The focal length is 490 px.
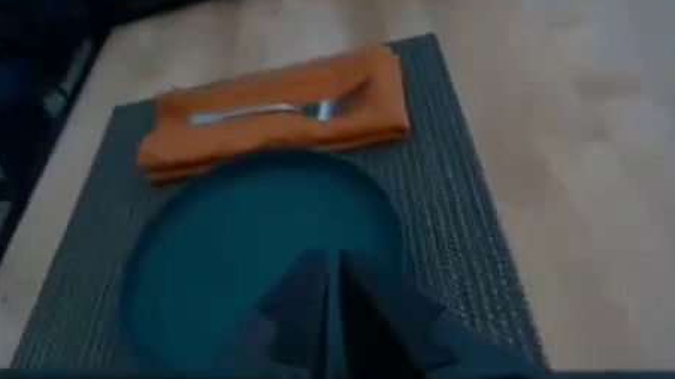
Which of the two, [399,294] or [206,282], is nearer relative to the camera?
[399,294]

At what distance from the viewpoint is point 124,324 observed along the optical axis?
301 mm

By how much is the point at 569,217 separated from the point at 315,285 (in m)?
0.28

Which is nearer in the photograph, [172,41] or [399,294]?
[399,294]

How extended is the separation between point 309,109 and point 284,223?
135mm

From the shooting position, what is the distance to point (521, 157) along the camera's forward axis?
1.196 feet

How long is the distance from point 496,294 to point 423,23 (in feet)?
1.09

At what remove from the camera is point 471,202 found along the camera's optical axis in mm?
342

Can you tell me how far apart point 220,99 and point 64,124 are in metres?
0.21

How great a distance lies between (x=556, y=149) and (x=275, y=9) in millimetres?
408

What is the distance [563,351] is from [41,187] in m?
0.47

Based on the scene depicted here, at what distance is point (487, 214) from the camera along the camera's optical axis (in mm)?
333

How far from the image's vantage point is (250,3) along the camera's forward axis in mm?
652

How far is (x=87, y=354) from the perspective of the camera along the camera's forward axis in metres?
0.31

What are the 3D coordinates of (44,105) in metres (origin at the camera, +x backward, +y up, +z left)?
(-0.583, 0.109, 0.377)

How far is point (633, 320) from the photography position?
271 millimetres

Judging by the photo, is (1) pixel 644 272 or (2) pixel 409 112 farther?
(2) pixel 409 112

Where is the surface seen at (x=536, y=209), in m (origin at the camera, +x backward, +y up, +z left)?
(-0.331, -0.013, -0.129)

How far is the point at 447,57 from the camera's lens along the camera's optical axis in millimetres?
472

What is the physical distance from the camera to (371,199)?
332 mm

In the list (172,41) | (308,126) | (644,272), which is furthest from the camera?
(172,41)

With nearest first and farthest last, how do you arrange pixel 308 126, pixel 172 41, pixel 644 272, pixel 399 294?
pixel 399 294 < pixel 644 272 < pixel 308 126 < pixel 172 41

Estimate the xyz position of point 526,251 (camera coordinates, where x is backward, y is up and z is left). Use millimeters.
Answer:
(-310, -38, -114)
